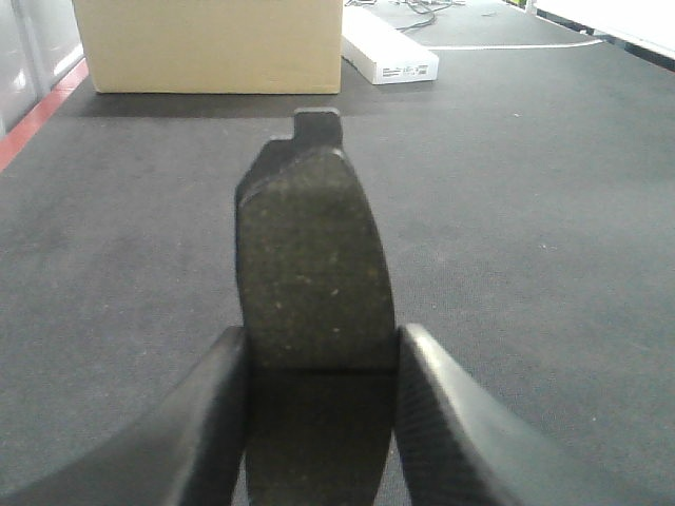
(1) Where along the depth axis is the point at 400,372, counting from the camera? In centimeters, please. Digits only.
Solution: 11.4
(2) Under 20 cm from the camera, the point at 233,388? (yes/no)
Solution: yes
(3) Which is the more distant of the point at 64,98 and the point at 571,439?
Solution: point at 64,98
